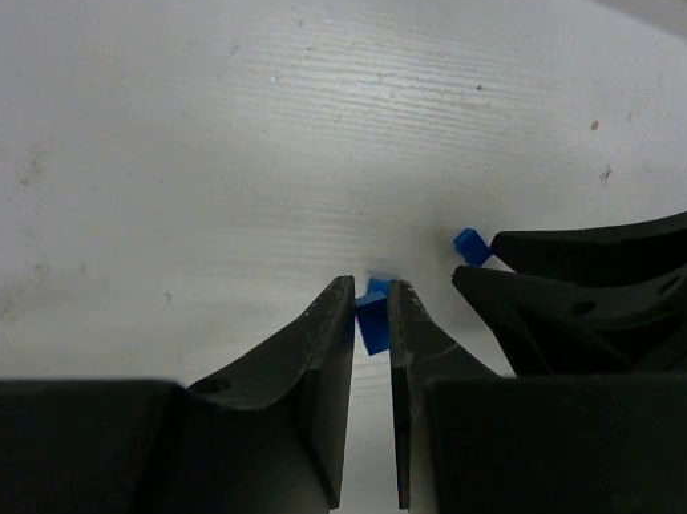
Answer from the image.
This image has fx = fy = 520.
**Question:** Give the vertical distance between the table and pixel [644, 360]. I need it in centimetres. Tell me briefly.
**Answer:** Relative to the table, the height of pixel [644, 360] is 11 cm.

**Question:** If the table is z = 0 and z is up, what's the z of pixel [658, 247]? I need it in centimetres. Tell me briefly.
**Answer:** Pixel [658, 247] is 8 cm above the table.

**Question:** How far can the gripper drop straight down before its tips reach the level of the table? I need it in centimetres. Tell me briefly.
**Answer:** To bring its tips level with the table, the hand must descend 8 cm.

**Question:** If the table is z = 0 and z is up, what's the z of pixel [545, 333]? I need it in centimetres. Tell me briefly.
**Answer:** Measured up from the table, pixel [545, 333] is at 6 cm.

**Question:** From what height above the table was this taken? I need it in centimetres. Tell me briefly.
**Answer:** The camera is 22 cm above the table.

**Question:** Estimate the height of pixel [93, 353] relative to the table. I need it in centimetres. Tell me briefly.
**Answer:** Pixel [93, 353] is 0 cm above the table.

